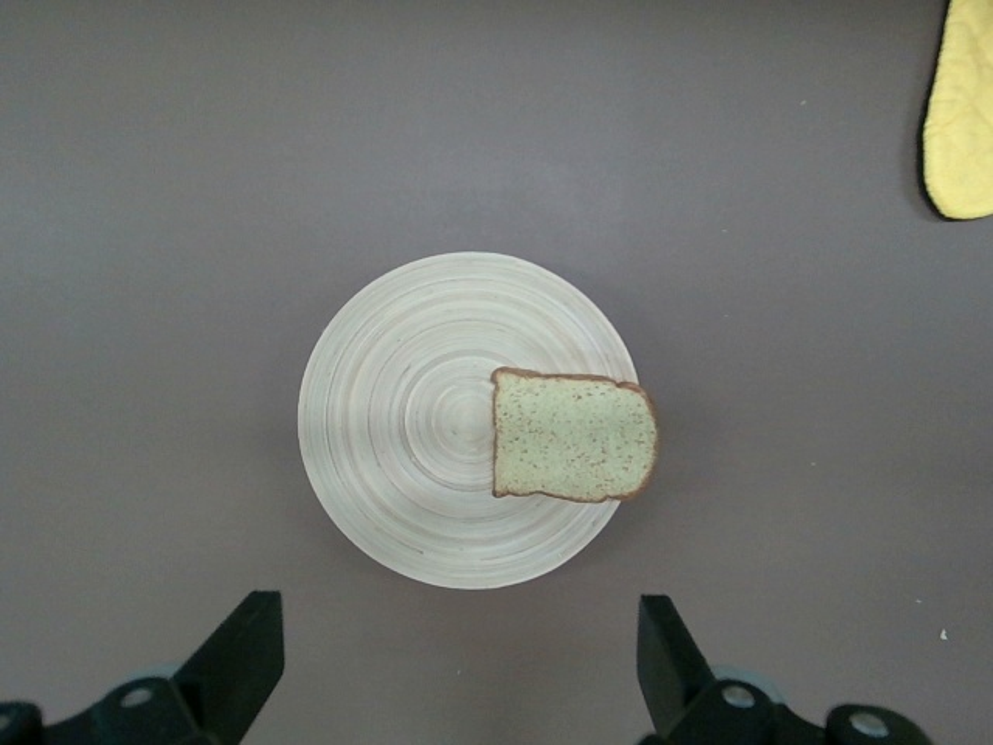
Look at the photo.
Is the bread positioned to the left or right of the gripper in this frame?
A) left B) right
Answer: B) right
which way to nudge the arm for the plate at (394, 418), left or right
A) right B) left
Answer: B) left
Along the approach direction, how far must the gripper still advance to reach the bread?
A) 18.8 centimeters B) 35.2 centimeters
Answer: B) 35.2 centimeters
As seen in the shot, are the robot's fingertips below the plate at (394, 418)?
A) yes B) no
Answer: A) yes
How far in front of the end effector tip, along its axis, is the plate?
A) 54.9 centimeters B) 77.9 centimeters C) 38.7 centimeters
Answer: C) 38.7 centimeters
